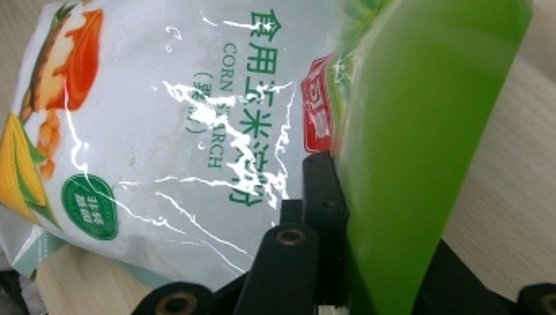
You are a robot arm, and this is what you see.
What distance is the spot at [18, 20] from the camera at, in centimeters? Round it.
roughly 26cm

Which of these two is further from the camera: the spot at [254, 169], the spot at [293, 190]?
the spot at [254, 169]

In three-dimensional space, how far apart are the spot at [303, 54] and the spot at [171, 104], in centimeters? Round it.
roughly 5cm

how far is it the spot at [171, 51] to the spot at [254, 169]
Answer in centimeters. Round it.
roughly 5cm

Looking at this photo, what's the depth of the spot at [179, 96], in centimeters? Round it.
roughly 12cm

